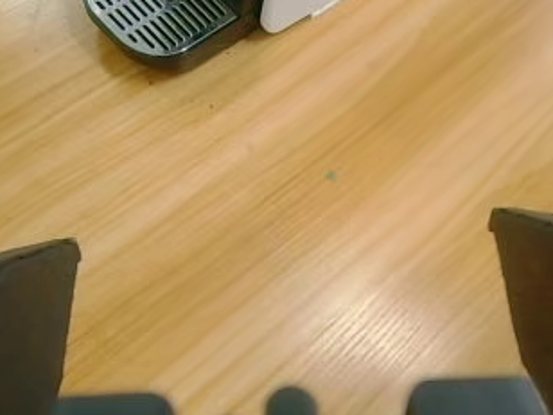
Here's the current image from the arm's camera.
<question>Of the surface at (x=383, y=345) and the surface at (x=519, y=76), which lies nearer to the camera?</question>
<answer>the surface at (x=383, y=345)</answer>
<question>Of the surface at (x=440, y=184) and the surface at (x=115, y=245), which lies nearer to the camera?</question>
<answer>the surface at (x=115, y=245)</answer>
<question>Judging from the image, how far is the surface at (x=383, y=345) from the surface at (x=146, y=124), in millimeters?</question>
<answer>207mm</answer>
